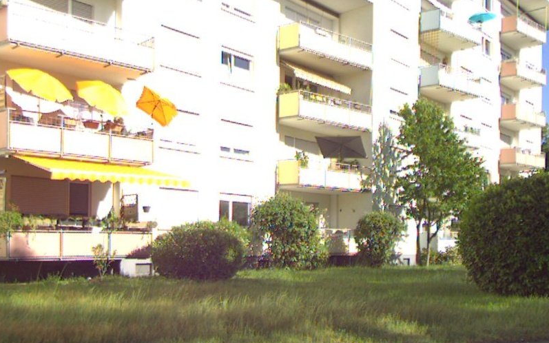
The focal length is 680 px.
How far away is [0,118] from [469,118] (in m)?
31.9

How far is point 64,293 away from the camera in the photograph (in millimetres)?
11448

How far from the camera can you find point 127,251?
20.0 m

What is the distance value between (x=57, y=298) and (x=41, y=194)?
10.7m

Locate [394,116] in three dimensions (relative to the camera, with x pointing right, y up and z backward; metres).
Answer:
(5.83, 2.60, -34.66)

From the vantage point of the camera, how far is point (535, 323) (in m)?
10.8

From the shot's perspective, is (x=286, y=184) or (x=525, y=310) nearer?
(x=525, y=310)

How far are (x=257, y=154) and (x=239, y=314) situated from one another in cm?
1936

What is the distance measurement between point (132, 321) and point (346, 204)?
24.9 metres

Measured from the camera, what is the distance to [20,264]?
63.0ft

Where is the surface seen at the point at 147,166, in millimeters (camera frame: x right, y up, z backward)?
(-3845, 160, -20284)

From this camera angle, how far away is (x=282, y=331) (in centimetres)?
863

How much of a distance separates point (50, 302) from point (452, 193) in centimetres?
2539

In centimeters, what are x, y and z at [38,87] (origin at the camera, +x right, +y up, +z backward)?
(-619, 212, -1746)

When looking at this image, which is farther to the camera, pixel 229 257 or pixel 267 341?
pixel 229 257

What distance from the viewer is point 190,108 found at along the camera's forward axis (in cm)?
2517

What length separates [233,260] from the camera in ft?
61.2

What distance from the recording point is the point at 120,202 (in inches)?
865

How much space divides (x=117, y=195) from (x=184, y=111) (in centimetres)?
450

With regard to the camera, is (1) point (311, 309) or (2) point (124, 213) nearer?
(1) point (311, 309)

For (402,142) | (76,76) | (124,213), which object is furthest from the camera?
(402,142)

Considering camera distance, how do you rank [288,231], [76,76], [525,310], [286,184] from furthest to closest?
[286,184], [288,231], [76,76], [525,310]

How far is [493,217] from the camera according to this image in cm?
1533
